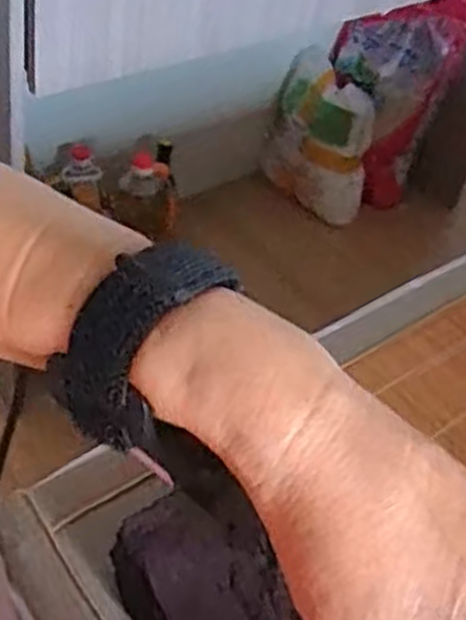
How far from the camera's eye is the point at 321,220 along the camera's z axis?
1922 millimetres

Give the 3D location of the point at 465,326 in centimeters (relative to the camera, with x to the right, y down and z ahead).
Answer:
(23.0, 1.4, 84.3)

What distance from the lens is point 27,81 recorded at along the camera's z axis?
941 millimetres

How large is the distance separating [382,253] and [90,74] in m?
1.21

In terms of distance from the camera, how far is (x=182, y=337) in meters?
0.22

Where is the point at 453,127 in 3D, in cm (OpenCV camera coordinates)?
(51.2, -42.5, 191.8)

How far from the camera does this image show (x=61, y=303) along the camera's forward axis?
22.6 cm

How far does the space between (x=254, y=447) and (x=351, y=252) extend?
6.089ft

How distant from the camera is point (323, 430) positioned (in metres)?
0.21

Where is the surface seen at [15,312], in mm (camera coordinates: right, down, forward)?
(-61, 1, 230)

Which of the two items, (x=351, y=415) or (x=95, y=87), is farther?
(x=95, y=87)

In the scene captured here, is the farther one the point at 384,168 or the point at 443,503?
the point at 384,168

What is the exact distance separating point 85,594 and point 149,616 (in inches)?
2.08

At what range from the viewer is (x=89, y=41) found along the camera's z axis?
981 millimetres

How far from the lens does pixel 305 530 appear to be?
0.20 metres

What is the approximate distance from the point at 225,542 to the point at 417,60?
4.961ft

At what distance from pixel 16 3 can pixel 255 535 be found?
62.8cm

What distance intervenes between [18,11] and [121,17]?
0.476 ft

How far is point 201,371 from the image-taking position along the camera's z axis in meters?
0.21

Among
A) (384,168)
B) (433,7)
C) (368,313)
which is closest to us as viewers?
(368,313)

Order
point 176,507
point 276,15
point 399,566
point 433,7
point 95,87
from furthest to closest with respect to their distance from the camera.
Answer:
point 433,7, point 276,15, point 95,87, point 176,507, point 399,566

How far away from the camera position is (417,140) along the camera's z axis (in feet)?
6.27

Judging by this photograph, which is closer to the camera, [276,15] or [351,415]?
[351,415]
